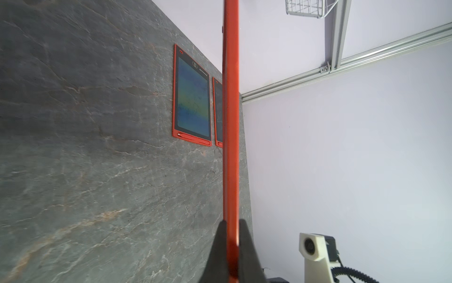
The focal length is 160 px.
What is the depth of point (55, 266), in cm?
17.0
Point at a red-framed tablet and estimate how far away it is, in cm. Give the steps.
Position in the image: (190, 83)
Edges: (191, 58), (191, 142)
Size in pixels = 142 - 58 = 84 px
Actual size: about 22.5 cm
Distance from the camera = focal length * actual size / size in pixels = 160 * 22.5 / 84 = 42.9 cm
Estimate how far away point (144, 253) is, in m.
0.252
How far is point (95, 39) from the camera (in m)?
0.238
